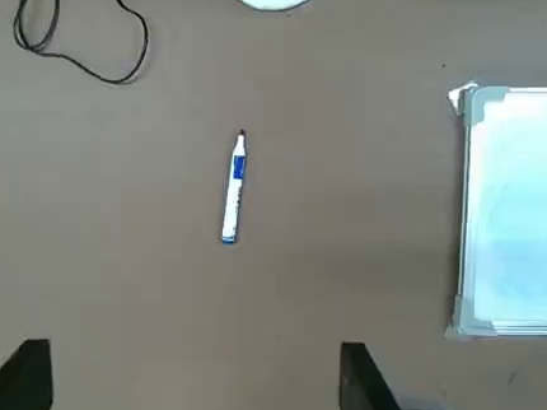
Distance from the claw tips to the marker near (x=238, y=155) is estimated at 45 cm.
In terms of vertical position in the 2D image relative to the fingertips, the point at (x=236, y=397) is further down.
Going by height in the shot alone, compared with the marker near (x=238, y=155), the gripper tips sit lower.
